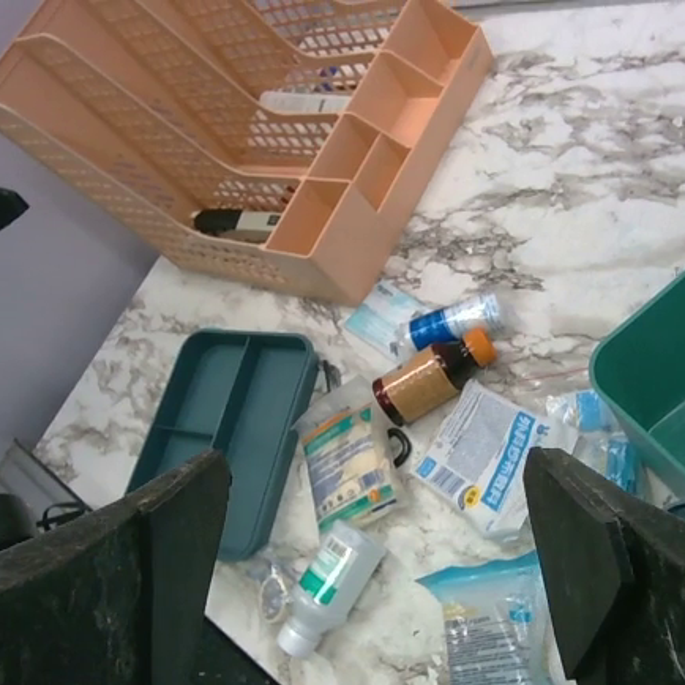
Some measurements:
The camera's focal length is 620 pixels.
The answer for where the white bottle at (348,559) is vertically in the image relative to the teal tray at (239,387) is down.
With respect to the white bottle, the teal tray at (239,387) is positioned to the left in the frame.
